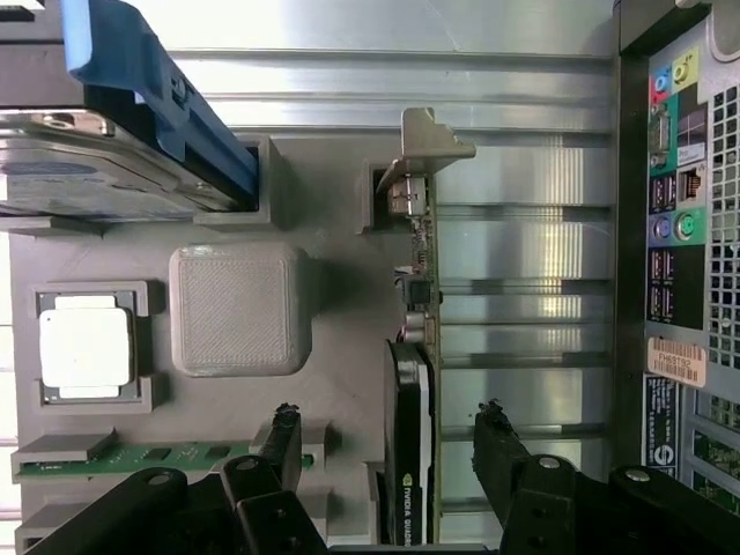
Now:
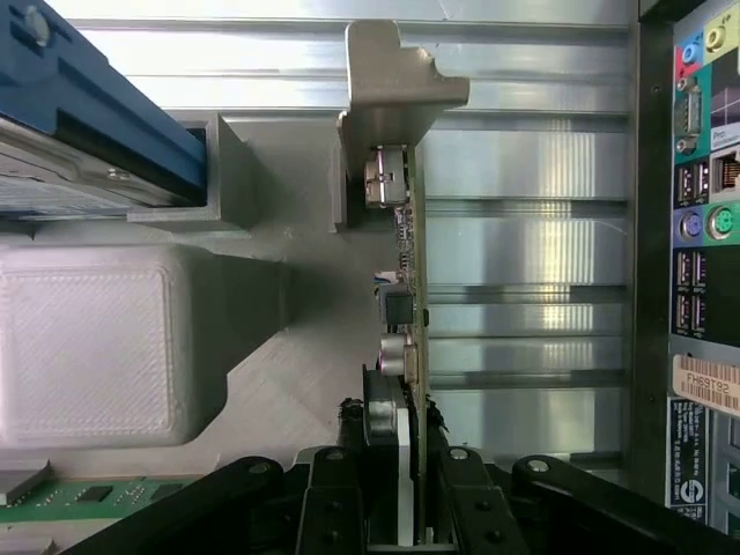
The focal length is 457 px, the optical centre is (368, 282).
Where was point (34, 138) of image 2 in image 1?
[167, 165]
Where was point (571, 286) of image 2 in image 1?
[562, 280]
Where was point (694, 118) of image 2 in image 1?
[664, 138]
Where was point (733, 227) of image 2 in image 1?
[694, 230]
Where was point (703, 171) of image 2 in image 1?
[672, 183]
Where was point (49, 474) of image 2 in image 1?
[114, 439]
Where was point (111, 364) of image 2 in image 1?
[250, 319]
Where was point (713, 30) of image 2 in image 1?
[679, 66]
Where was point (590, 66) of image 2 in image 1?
[579, 91]
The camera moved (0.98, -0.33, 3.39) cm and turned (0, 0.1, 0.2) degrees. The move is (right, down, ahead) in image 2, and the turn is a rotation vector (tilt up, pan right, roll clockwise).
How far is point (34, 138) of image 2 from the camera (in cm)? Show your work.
Same point in image 1: (167, 165)
Lens distortion: small
Corrected for the turn = (167, 165) rotated by (0, -0.1, -0.2) degrees = (166, 166)
Disparity in x = 166 − 34 = 132 px
Pixels from centre = 166 − 368 = -202 px
Depth = (focal length × move right − pixels from centre × move ahead) / disparity = (457 × 0.98 − (-202) × 3.39) / 132 = (447.86 − (-684.78)) / 132 = 1132.64 / 132 = 8.6 cm
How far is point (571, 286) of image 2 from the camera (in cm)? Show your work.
Same point in image 1: (562, 280)
Lens distortion: small
Corrected for the turn = (562, 280) rotated by (0, -0.1, -0.2) degrees = (561, 279)
Disparity in x = 561 − 571 = -10 px
Pixels from centre = 561 − 368 = 193 px
Depth = (focal length × move right − pixels from centre × move ahead) / disparity = (457 × 0.98 − 193 × 3.39) / (-10) = (447.86 − 654.27) / (-10) = -206.41 / (-10) = 20.6 cm
